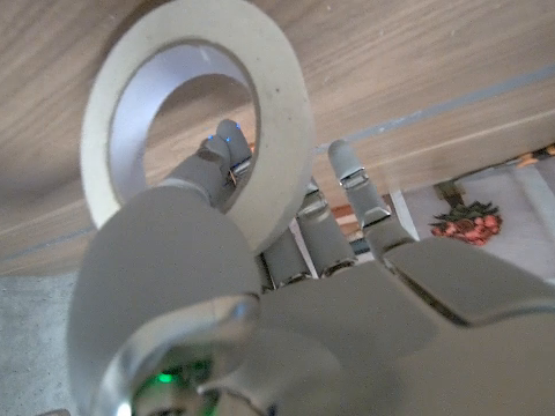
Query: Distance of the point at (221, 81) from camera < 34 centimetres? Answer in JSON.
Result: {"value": true}
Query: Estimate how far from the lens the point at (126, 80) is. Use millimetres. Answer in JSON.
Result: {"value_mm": 118}
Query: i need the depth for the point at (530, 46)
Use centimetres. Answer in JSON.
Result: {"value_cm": 22.0}
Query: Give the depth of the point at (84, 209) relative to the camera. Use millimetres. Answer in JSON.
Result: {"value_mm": 329}
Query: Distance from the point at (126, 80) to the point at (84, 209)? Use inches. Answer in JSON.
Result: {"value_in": 11.6}
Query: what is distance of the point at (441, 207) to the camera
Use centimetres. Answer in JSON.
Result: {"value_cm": 47.9}
